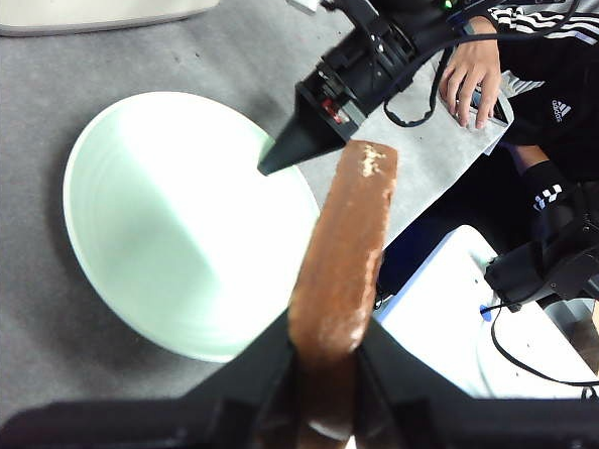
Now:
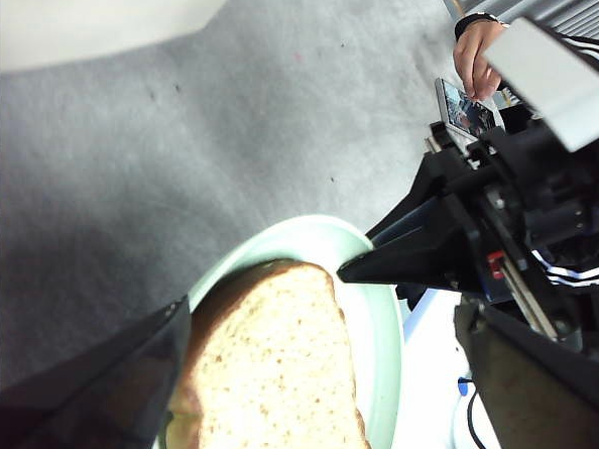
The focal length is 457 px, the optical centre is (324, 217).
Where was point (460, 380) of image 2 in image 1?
[483, 311]
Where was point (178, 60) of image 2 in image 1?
[197, 35]
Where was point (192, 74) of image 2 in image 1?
[208, 45]
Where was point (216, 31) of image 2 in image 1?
[226, 17]
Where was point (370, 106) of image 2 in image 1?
hidden
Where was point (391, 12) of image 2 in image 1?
hidden
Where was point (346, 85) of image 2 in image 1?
hidden
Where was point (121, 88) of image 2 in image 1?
[152, 51]
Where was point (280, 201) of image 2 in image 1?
hidden
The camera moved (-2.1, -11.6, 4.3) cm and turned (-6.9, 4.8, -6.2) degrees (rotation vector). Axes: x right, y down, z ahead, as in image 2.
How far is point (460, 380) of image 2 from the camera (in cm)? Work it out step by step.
Same point in image 1: (483, 311)
Lens distortion: small
Corrected for the turn = (483, 311) rotated by (6.9, -4.8, 6.2) degrees = (431, 267)
Parallax in y = 267 - 380 = -113 px
Pixels from centre = 267 - 217 = 50 px
Depth = (focal length * move down - pixels from centre * move ahead) / parallax = (457 * (-11.6) - 50 * 4.3) / (-113) = (-5301.2 - 215) / (-113) = -5516.2 / (-113) = 48.8 cm
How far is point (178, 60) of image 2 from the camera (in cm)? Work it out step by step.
Same point in image 1: (197, 35)
Lens distortion: small
Corrected for the turn = (197, 35) rotated by (6.9, -4.8, 6.2) degrees = (171, -55)
Parallax in y = -55 - 60 = -115 px
Pixels from centre = -55 - 217 = -272 px
Depth = (focal length * move down - pixels from centre * move ahead) / parallax = (457 * (-11.6) - (-272) * 4.3) / (-115) = (-5301.2 - (-1169.6)) / (-115) = -4131.6 / (-115) = 35.9 cm
